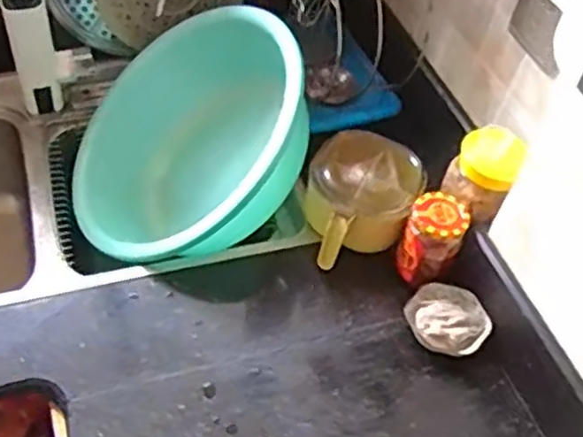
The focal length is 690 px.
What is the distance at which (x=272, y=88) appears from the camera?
101.0 cm

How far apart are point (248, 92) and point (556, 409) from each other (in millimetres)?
584

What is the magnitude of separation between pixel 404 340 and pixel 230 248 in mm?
249

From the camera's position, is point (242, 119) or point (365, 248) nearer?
point (365, 248)

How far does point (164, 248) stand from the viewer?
835mm

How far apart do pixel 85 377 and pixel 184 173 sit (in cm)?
41.8

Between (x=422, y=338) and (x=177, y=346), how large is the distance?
0.932 ft

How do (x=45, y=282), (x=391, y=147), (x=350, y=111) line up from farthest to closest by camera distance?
(x=350, y=111) > (x=391, y=147) > (x=45, y=282)

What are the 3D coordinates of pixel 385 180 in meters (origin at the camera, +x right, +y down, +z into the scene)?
(0.126, -0.052, 0.932)

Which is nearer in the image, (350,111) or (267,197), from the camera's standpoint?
(267,197)

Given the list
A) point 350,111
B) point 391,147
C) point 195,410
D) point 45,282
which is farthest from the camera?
point 350,111

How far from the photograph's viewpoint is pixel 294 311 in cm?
83.9

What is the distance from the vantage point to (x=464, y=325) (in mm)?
814

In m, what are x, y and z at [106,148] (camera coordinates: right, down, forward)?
(-0.291, -0.111, 1.073)

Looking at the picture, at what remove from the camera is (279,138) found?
0.80 m

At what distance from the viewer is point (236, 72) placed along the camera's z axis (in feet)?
3.29

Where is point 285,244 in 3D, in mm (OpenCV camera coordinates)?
(-8, 34, 899)

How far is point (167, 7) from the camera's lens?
1.03 metres

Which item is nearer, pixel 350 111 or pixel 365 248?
pixel 365 248

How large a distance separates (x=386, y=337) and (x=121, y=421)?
318mm

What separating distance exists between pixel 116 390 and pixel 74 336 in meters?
0.09

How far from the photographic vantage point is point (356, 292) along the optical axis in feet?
2.84

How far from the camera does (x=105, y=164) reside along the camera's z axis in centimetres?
108.7
